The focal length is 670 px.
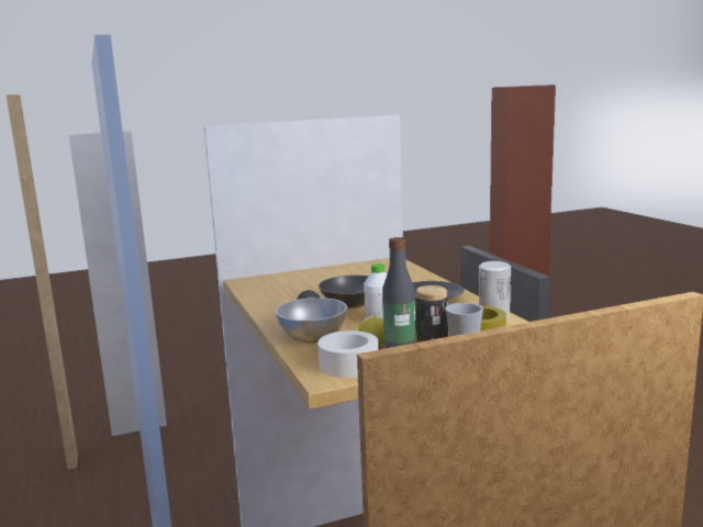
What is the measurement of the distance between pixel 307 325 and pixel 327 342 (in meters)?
0.087

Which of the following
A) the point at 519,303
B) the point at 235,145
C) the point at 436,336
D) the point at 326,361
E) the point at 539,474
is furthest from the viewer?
the point at 519,303

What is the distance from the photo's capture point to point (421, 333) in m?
1.326

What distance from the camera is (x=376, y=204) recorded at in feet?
6.470

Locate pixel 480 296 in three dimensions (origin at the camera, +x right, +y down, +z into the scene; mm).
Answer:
(278, 72, 1447)

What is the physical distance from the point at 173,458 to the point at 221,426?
10.98 inches

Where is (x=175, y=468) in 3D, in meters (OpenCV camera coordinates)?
(-0.661, 0.768, 2.514)

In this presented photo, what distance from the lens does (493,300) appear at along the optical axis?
142.5cm

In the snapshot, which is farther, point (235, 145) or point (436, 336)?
point (235, 145)

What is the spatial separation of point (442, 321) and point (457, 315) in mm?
74

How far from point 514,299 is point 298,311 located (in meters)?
1.643

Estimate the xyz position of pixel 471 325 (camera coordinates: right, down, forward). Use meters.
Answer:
(0.224, 0.116, 1.249)

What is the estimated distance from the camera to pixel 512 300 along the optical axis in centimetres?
288.9

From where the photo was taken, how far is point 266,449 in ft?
6.638

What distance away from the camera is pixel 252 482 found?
203.1 cm

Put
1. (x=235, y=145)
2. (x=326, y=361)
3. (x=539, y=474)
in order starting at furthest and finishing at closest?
1. (x=235, y=145)
2. (x=326, y=361)
3. (x=539, y=474)

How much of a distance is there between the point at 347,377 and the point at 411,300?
18.2 centimetres

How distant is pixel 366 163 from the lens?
1932 millimetres

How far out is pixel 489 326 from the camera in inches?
51.59

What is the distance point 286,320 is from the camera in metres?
1.332

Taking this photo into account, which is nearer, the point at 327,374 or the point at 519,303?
the point at 327,374

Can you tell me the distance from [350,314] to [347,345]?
0.833ft
